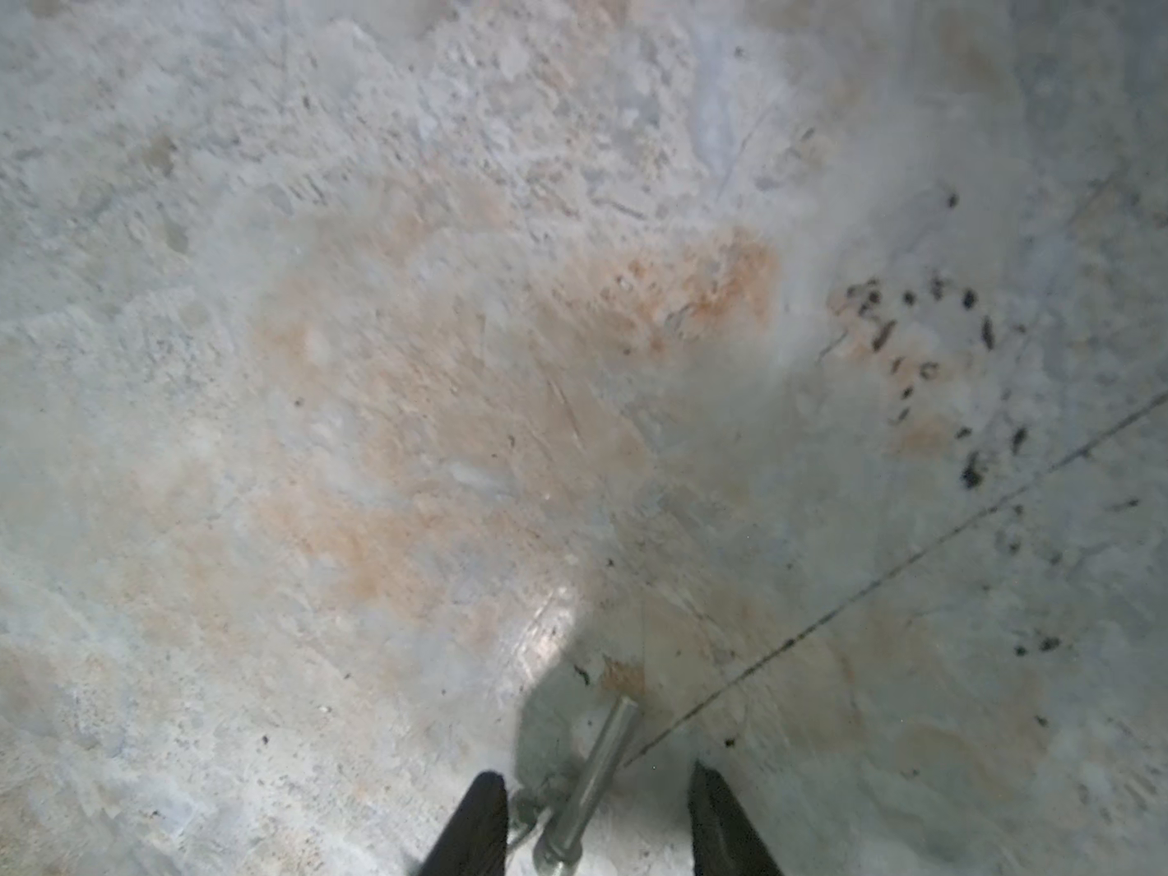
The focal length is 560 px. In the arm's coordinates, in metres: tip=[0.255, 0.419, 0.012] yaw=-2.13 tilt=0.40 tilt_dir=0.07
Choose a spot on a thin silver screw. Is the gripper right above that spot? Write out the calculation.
Thin silver screw: at (585, 790)
Spot straight below the gripper: (591, 782)
Gap right in the picture ~ -0.001 m
Gap up in the picture ~ -0.002 m
Picture right, in the arm's axes = (cos(yaw), sin(yaw)) = (cos(-2.13), sin(-2.13)) = (-0.531, -0.848)
Picture up, in the arm's axes = (-sin(yaw), cos(yaw)) = (0.848, -0.531)
Move = gap right * picture right + gap up * picture up = -0.001 * (-0.531, -0.848) + (-0.002) * (0.848, -0.531) = (-0.001, 0.002) m
New position = tip + move = (0.255, 0.419) + (-0.001, 0.002) = (0.254, 0.421) m
Distance to move = sqrt((-0.001)**2 + 0.002**2) = 0.002 m
Lined up (within 0.02 m)? 0.002 < 0.02, so yes
